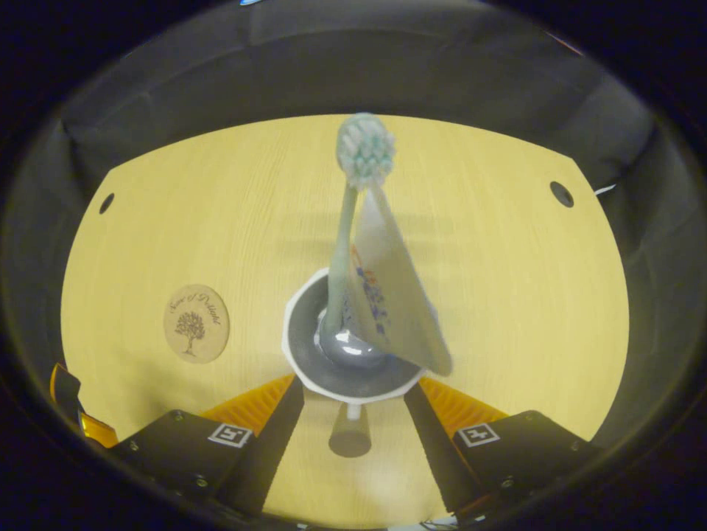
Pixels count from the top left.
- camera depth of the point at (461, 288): 21.4 cm
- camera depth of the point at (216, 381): 18.3 cm
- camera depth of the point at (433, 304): 21.0 cm
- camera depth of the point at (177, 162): 29.8 cm
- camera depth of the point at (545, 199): 25.7 cm
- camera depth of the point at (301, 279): 22.1 cm
